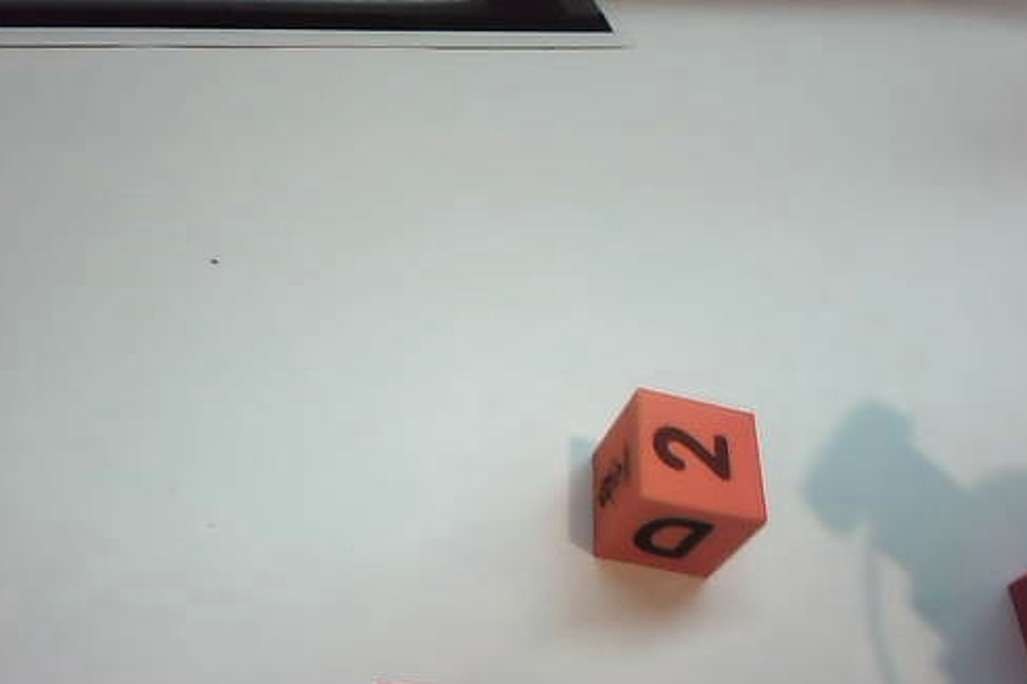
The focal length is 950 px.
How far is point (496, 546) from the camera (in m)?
0.376
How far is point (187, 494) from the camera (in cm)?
35.7
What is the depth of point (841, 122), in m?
0.626
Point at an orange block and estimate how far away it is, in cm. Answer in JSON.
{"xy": [678, 492], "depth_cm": 35.0}
